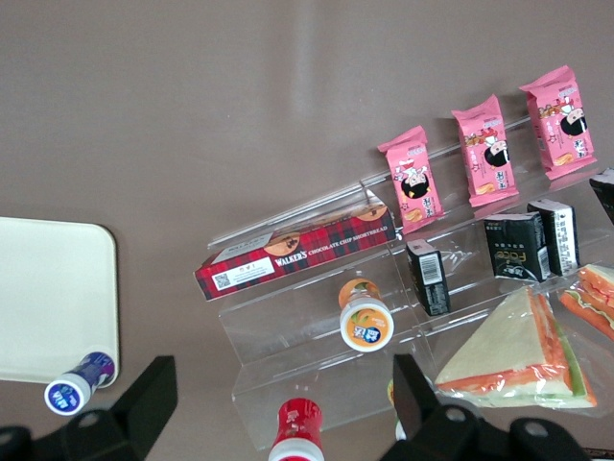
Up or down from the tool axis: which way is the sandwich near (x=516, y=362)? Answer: down
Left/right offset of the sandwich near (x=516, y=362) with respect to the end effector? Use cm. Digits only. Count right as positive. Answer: 18.8
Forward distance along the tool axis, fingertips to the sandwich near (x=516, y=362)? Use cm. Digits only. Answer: 15.6
